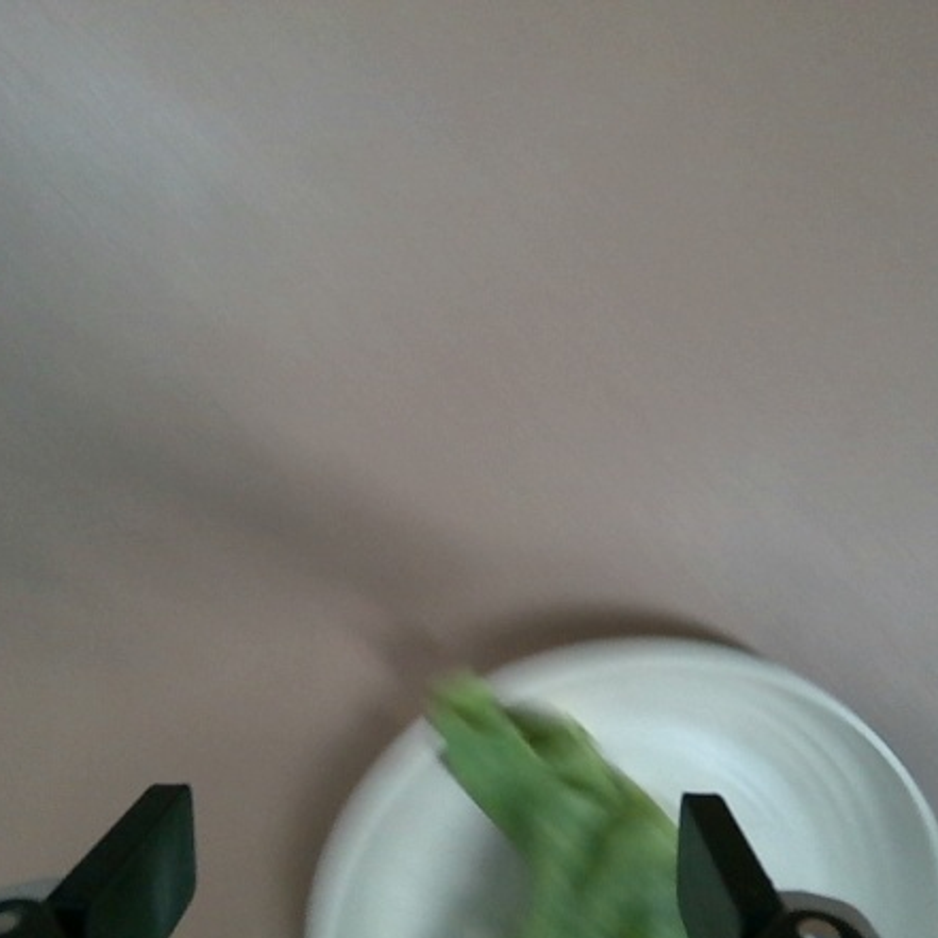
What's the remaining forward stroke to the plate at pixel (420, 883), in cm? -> 8.6 cm.
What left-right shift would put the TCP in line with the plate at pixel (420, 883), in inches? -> Left 0.4 in.
